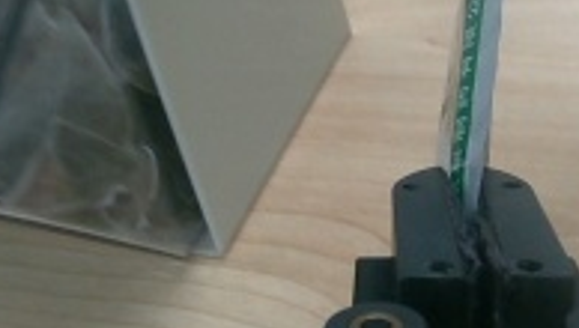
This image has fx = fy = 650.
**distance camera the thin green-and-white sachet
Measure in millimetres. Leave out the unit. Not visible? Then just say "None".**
108

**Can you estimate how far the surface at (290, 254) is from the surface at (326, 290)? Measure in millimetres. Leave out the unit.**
20

